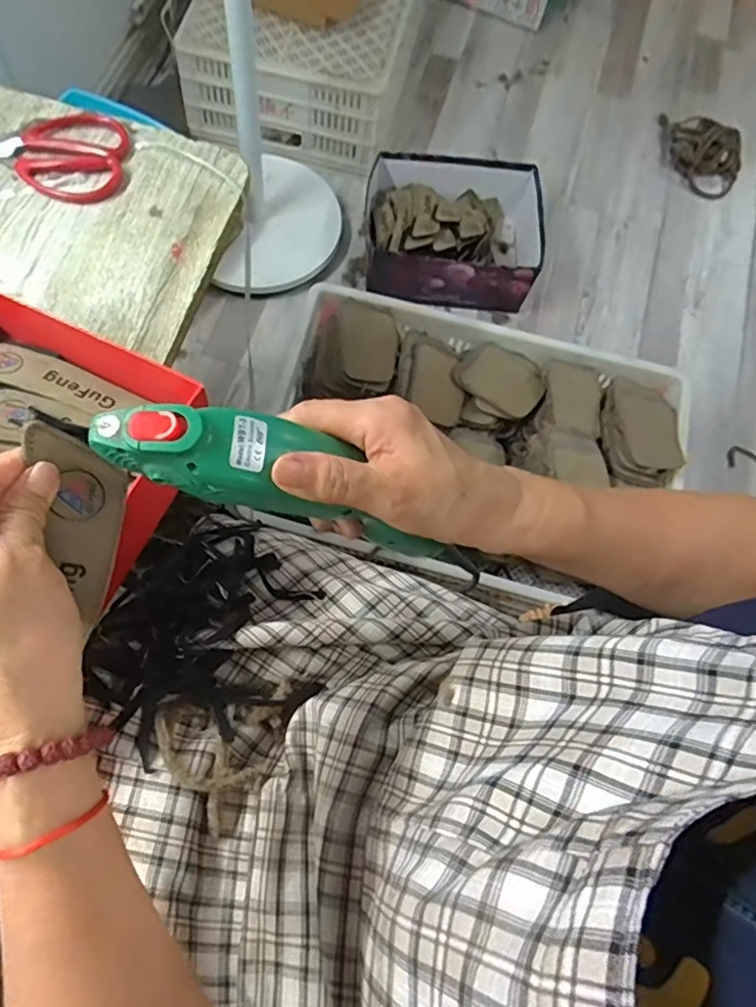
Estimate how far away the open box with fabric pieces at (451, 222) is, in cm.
112.4
